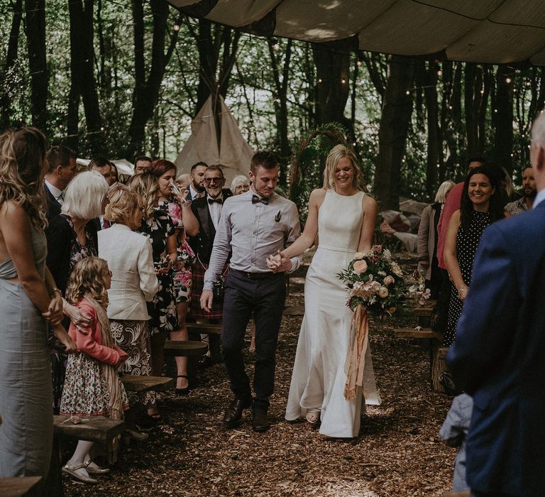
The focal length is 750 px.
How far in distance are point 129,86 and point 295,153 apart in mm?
13314

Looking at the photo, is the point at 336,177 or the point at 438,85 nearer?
the point at 336,177

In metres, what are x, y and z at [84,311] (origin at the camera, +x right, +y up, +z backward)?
(-1.28, -0.43, -5.10)

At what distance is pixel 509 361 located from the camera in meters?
2.30

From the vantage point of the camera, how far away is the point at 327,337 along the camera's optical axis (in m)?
6.47

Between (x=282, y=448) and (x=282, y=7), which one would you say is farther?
(x=282, y=7)

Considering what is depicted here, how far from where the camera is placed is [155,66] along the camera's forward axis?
21.2 metres

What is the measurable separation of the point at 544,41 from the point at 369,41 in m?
2.36

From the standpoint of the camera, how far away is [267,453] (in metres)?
5.88

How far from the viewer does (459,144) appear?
92.8ft

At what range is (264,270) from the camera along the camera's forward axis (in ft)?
20.8

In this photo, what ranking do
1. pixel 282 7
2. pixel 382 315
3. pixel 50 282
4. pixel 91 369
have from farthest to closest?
1. pixel 282 7
2. pixel 382 315
3. pixel 91 369
4. pixel 50 282

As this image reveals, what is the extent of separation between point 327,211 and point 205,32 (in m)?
15.3

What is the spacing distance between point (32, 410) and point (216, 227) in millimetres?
5218

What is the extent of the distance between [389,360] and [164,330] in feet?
12.3

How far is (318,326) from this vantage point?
6480mm

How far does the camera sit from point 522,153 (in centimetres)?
2123

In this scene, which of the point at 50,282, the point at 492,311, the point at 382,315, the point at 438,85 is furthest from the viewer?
the point at 438,85

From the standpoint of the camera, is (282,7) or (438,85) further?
(438,85)

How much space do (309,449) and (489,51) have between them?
652 cm

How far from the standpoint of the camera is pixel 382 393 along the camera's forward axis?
25.6ft

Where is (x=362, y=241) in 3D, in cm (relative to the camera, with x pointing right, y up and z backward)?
(79, 6, -656)

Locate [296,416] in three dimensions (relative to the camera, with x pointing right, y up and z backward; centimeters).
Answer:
(22, -150, -669)
